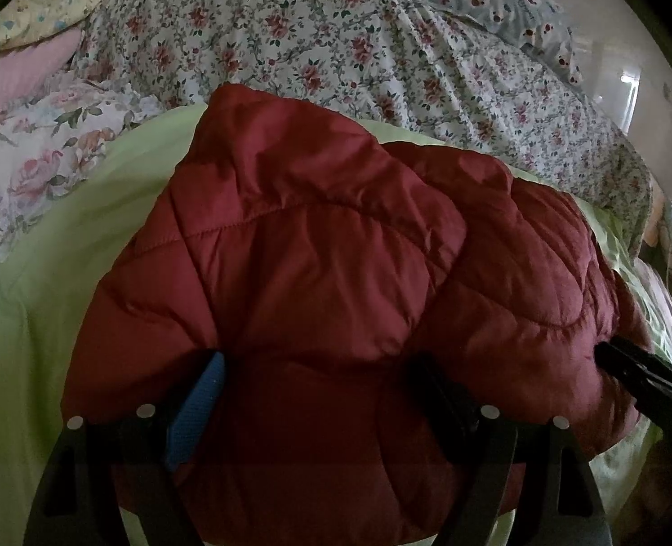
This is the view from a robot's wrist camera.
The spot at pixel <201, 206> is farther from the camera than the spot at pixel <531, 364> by 0.026 metres.
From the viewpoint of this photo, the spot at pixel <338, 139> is 0.167 metres away.
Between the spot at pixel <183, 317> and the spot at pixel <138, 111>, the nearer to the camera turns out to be the spot at pixel <183, 317>.
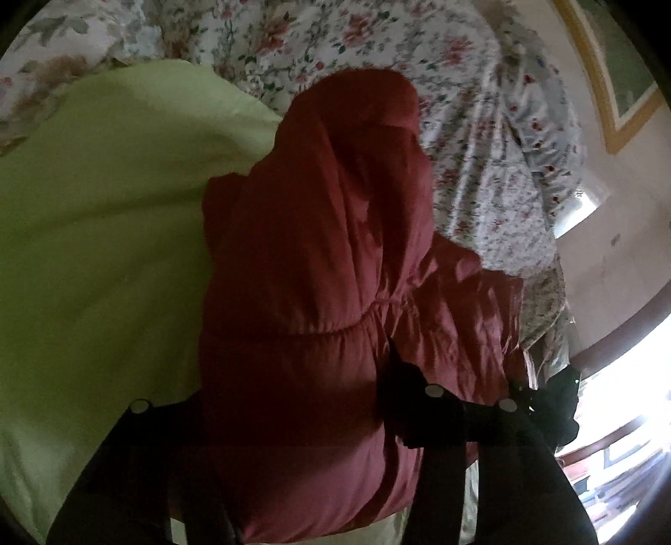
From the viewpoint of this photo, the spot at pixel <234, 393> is 0.076 metres away.
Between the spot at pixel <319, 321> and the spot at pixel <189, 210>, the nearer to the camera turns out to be the spot at pixel <319, 321>.
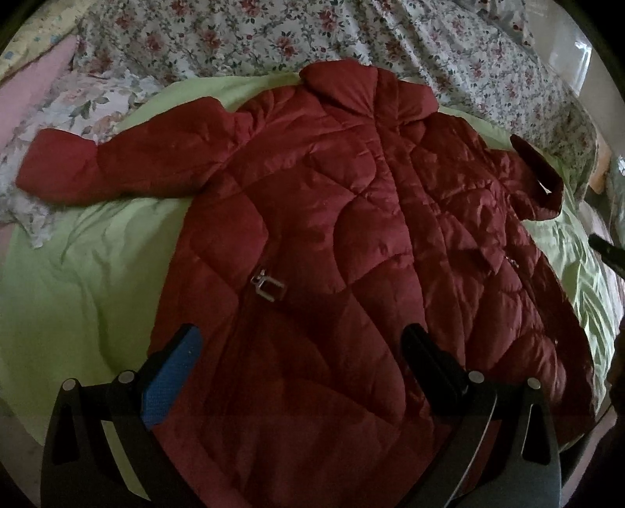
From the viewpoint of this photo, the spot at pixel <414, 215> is 0.250 metres away.
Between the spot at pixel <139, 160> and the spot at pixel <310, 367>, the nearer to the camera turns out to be the spot at pixel <310, 367>.
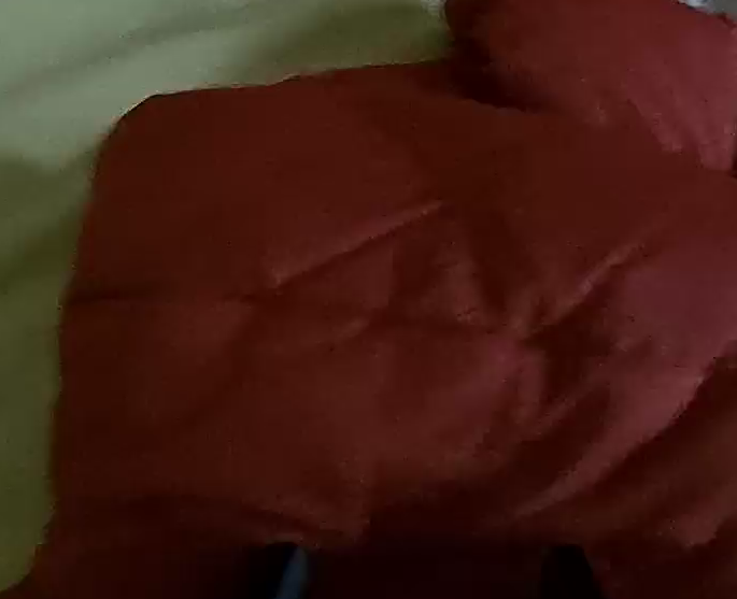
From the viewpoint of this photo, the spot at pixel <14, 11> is 0.288 metres away.
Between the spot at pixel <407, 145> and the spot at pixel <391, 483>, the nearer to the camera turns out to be the spot at pixel <391, 483>.
